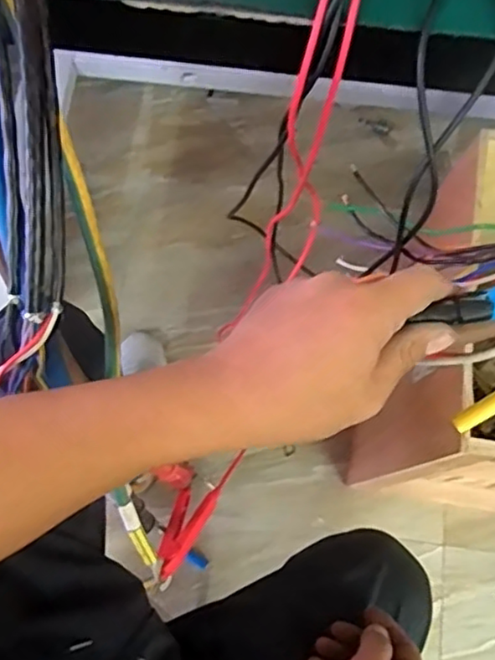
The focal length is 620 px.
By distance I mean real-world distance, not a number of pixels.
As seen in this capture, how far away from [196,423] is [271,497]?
0.836 meters

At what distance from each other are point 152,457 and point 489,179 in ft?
2.062

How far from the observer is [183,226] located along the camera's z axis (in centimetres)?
122.2

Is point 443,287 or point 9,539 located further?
point 443,287

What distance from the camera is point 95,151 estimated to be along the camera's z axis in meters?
1.239

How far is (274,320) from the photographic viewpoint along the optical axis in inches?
11.72

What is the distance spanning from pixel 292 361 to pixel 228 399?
0.110 ft

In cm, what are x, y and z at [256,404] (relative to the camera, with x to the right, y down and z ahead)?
(0.3, 3.5, 28.2)

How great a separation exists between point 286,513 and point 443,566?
273mm

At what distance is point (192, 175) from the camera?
4.173 feet

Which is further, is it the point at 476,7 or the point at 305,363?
the point at 476,7

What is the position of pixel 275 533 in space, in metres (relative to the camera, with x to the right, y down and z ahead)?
(0.046, 0.351, 1.054)

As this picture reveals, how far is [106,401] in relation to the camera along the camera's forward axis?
0.279 metres

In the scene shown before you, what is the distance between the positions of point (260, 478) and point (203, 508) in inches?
25.02

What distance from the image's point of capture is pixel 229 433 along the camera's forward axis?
283 millimetres

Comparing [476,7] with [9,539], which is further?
[476,7]

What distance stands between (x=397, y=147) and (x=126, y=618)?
3.631 ft

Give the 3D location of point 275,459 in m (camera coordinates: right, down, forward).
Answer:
(0.046, 0.232, 1.094)

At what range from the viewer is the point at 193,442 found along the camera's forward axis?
28.1 cm

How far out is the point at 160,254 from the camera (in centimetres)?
119.3

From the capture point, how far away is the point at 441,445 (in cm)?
66.6
